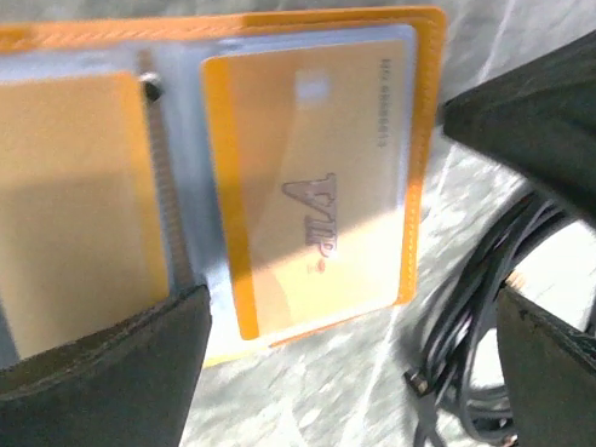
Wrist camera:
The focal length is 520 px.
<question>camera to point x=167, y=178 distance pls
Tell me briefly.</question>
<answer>Maybe 134 mm.</answer>
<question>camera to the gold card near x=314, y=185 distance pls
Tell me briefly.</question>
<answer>Maybe 151 mm.</answer>
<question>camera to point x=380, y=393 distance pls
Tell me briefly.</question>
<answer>Maybe 224 mm.</answer>
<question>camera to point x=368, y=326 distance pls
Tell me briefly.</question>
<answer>Maybe 201 mm.</answer>
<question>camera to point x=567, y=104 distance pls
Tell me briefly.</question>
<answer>Maybe 130 mm.</answer>
